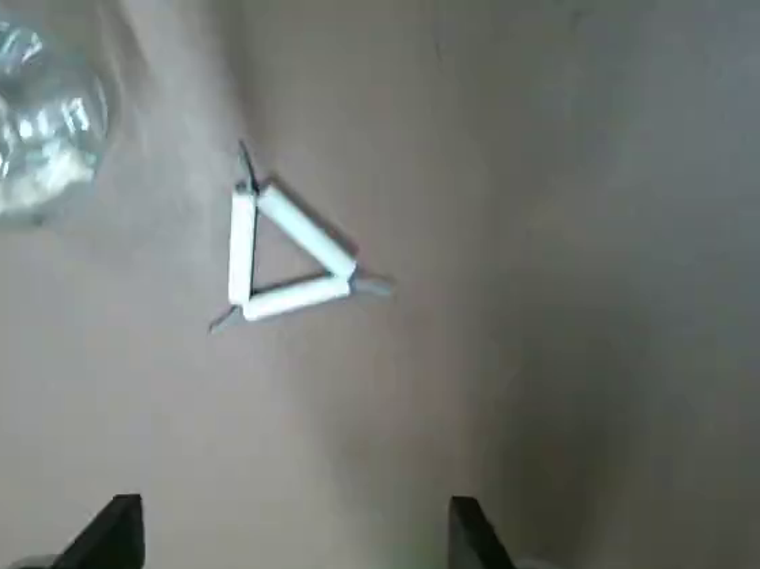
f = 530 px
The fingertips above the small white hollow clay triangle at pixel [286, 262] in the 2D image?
no
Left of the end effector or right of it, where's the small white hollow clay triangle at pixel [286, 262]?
left
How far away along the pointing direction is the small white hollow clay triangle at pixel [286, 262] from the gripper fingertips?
11.7 cm
